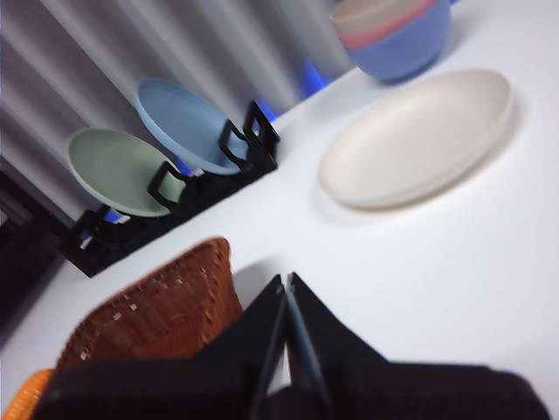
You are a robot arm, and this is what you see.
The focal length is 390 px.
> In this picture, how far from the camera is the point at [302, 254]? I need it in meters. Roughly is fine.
0.40 m
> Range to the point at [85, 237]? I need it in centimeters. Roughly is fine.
76 cm
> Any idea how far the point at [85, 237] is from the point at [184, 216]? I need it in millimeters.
245 mm
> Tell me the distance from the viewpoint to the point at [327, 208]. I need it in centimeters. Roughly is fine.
44 cm
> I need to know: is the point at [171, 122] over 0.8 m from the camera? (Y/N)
N
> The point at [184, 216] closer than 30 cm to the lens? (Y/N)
N
